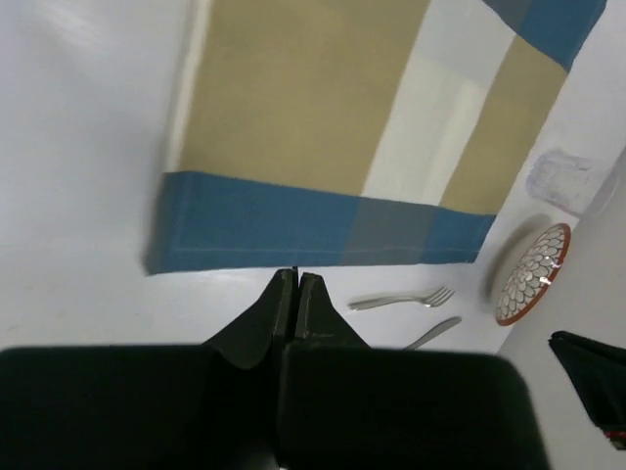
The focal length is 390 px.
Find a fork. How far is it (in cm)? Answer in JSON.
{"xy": [433, 301], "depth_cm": 56.5}
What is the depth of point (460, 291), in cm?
60.1
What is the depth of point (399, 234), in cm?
43.7
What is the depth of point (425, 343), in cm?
61.6
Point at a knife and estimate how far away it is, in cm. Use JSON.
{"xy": [455, 320], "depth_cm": 64.3}
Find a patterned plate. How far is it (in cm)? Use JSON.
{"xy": [533, 274], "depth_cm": 71.2}
